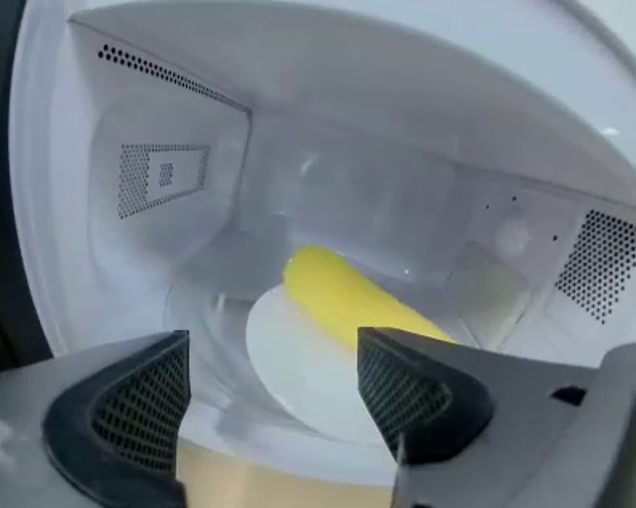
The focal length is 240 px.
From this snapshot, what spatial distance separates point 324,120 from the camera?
9.90 inches

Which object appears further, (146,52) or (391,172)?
(391,172)

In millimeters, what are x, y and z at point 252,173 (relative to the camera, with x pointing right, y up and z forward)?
(-81, 100, 284)

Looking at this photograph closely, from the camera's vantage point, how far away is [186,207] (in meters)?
0.21

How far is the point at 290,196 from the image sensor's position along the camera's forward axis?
11.82 inches

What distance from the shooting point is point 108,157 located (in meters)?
0.10

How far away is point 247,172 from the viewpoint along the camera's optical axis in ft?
0.93

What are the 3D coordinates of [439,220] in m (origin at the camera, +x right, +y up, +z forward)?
(0.161, 0.040, 0.309)

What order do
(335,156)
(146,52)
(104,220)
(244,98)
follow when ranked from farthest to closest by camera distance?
(335,156) → (244,98) → (104,220) → (146,52)

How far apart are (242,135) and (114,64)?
0.598 ft

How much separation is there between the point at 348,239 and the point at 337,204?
50 millimetres

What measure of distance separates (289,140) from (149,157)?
0.566ft

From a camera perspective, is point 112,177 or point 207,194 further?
point 207,194

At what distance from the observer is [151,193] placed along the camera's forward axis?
0.16 m

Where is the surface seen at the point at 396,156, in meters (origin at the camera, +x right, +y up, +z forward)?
(0.100, 0.117, 0.282)

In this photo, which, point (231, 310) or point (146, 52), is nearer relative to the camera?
point (146, 52)

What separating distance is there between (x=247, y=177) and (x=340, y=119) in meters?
0.14

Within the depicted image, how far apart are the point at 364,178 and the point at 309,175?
6.8 centimetres

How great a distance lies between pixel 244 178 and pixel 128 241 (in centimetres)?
17.4

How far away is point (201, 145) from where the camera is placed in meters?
0.20

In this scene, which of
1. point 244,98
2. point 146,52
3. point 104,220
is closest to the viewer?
point 146,52

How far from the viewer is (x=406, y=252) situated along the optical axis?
328 mm

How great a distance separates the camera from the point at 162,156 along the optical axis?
0.498 ft
